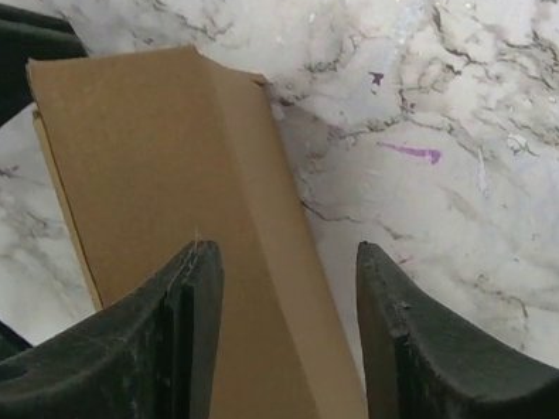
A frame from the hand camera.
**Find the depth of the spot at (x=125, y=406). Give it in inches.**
Roughly 3.0 inches

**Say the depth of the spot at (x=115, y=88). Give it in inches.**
Roughly 7.2 inches

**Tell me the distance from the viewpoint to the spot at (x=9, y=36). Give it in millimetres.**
Roughly 213 millimetres

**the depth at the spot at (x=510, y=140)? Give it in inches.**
Roughly 9.4 inches

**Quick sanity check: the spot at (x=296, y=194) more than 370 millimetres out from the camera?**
No

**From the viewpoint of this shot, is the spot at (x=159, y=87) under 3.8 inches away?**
No

